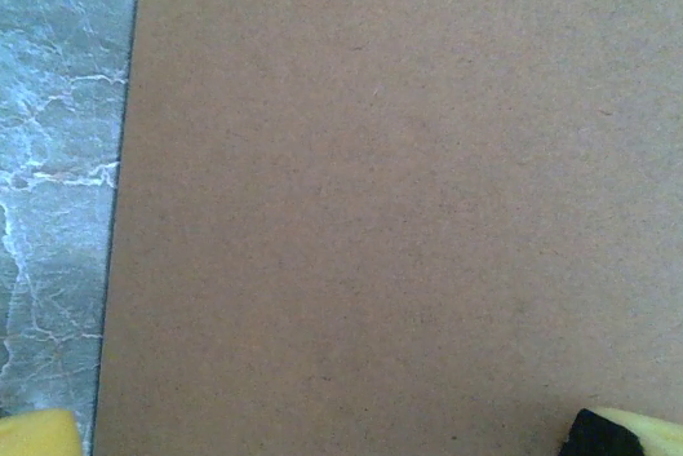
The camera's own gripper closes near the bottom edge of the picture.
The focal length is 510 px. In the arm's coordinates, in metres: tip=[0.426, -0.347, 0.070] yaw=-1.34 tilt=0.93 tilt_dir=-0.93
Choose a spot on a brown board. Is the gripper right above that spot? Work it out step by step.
Brown board: at (426, 220)
Going straight down, the gripper lands at: (275, 414)
Gap right in the image ≈ 0.022 m
Gap up in the image ≈ 0.039 m
Image right, in the arm's axes = (cos(yaw), sin(yaw)) = (cos(-1.34), sin(-1.34)) = (0.229, -0.973)
Image up, in the arm's axes = (-sin(yaw), cos(yaw)) = (0.973, 0.229)
Move = gap right × image right + gap up × image up = 0.022 × (0.229, -0.973) + 0.039 × (0.973, 0.229) = (0.043, -0.012) m
New position = tip + move = (0.426, -0.347) + (0.043, -0.012) = (0.469, -0.359) m
Length of the move = √(0.043² + (-0.012)²) = 0.045 m
Lined up (within 0.02 m)? 0.045 ≥ 0.02, so no
